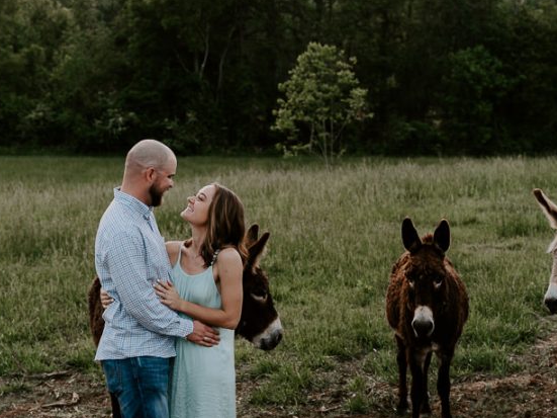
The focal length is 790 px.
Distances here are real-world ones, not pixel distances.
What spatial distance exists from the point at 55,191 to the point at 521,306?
1512cm

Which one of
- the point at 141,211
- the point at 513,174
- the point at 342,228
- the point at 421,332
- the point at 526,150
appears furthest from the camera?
the point at 526,150

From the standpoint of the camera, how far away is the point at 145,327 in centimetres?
444

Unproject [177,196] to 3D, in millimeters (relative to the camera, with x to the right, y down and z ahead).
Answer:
(-2359, -285, 18493)

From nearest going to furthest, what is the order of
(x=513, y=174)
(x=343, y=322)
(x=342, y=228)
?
(x=343, y=322)
(x=342, y=228)
(x=513, y=174)

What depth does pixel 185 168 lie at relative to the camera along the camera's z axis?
3546 cm

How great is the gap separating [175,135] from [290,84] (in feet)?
37.6

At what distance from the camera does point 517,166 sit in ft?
71.7

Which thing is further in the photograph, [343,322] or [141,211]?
[343,322]

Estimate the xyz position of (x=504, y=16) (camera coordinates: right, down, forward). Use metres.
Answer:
(14.32, -12.14, 49.22)

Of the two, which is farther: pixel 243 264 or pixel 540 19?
pixel 540 19

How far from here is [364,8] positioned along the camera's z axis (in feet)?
159

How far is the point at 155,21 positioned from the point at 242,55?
19.0ft

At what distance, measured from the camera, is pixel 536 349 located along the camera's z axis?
8.41 metres

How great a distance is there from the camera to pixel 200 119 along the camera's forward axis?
48256 millimetres

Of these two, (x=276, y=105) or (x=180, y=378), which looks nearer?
(x=180, y=378)

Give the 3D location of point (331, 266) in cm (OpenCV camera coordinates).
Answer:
(79, 86, 1176)

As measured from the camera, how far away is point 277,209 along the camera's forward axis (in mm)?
16213

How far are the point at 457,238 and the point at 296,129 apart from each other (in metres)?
25.7

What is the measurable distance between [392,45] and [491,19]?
21.4 ft

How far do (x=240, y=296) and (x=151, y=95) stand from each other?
45.3 m

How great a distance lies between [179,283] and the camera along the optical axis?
4.76 meters

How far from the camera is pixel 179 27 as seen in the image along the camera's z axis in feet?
160
